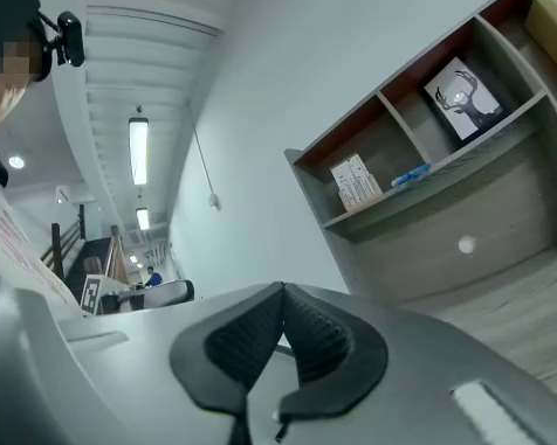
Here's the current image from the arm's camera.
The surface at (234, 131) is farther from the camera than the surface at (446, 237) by 65.3 centimetres.
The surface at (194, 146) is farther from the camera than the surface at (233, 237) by 29.5 centimetres.
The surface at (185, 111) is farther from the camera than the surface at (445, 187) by 139.7 centimetres.
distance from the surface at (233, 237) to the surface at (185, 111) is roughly 167.1 centimetres
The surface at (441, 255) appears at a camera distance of 38.4 centimetres.
